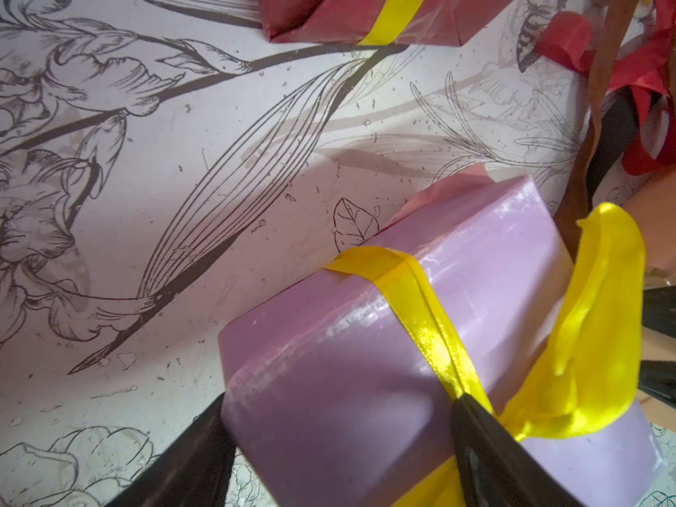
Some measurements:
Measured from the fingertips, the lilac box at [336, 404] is 1.7 centimeters away.
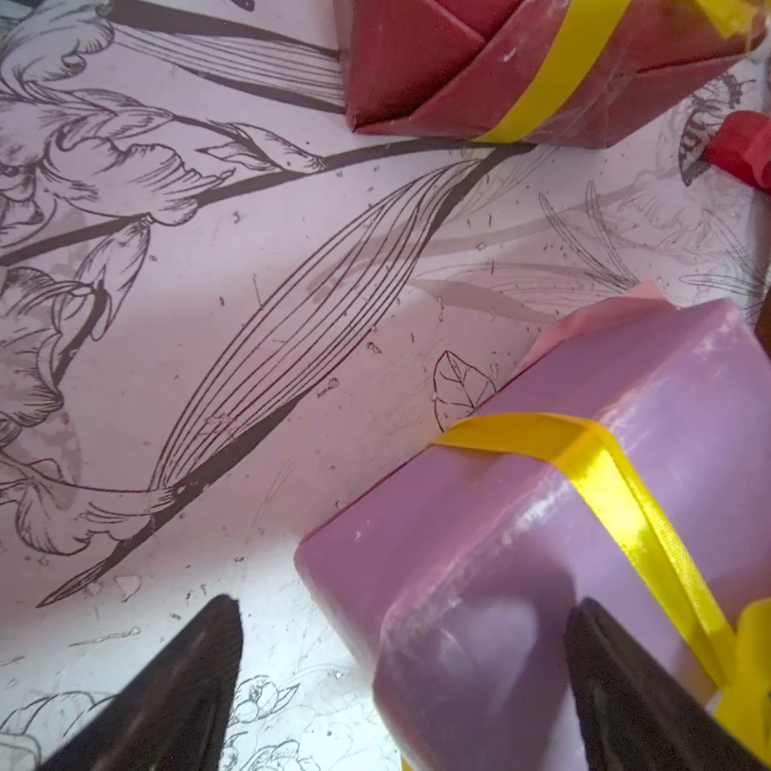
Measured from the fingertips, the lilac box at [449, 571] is 1.7 centimeters away.
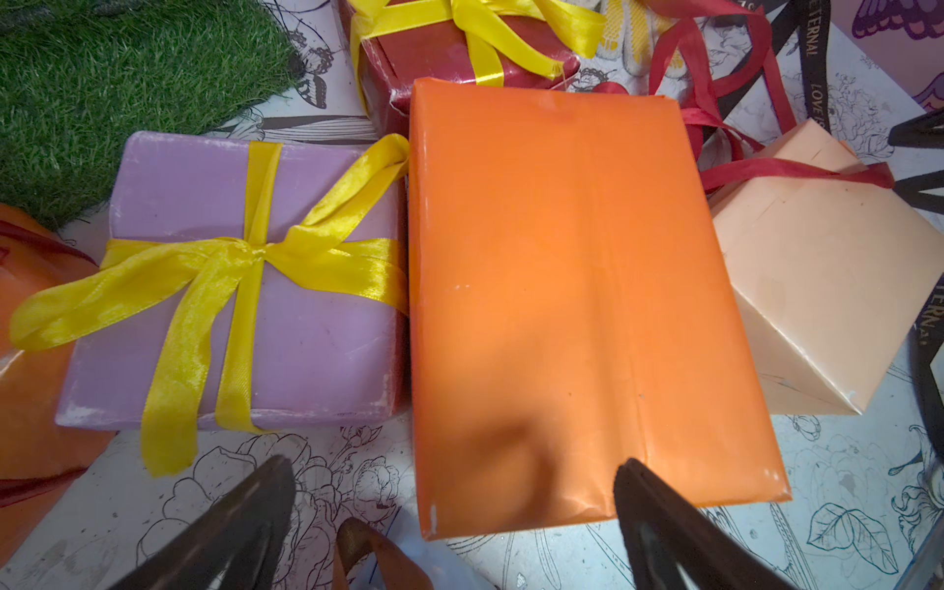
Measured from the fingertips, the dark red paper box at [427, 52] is 21.4 centimeters away.
